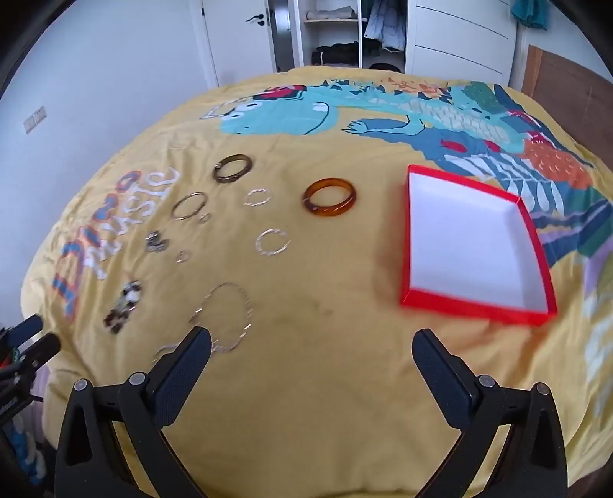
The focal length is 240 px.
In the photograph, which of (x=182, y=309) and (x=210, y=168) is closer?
(x=182, y=309)

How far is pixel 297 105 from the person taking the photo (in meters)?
0.563

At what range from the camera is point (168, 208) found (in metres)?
0.352

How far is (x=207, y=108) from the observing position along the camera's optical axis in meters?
0.680

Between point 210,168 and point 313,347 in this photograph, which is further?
point 210,168

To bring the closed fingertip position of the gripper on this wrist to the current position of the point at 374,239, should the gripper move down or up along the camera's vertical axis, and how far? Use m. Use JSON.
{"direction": "up", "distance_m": 0.063}

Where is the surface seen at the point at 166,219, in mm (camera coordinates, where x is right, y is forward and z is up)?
(-243, 335, 69)

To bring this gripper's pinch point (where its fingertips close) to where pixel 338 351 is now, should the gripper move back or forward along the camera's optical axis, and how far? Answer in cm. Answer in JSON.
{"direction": "forward", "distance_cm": 7.4}

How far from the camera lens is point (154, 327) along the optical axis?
22.0cm

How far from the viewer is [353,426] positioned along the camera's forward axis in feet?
0.527

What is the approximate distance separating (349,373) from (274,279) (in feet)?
0.411

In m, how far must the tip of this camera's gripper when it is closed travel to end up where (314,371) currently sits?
0.089

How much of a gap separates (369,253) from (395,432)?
0.189 meters

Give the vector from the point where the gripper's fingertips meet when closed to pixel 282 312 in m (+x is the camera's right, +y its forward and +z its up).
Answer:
(-0.030, 0.101, -0.014)

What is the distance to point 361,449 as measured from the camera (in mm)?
148

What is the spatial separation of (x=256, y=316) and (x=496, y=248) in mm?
315

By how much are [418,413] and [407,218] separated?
211 mm

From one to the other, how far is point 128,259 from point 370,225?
1.167 feet

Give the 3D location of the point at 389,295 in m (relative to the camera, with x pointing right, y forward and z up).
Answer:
(0.079, 0.230, -0.035)

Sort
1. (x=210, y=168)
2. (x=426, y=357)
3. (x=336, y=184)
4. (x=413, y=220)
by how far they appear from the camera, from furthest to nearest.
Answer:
1. (x=210, y=168)
2. (x=336, y=184)
3. (x=413, y=220)
4. (x=426, y=357)

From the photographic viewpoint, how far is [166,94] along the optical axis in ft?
4.443

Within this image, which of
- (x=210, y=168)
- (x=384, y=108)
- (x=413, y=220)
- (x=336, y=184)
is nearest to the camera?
(x=413, y=220)

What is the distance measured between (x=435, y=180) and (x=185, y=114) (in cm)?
89.8

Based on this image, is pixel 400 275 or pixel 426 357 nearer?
pixel 426 357

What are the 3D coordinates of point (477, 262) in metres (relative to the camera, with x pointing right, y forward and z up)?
(0.206, 0.243, -0.001)

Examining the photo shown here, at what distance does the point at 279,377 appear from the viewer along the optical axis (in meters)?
0.192

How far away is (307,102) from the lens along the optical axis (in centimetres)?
56.8
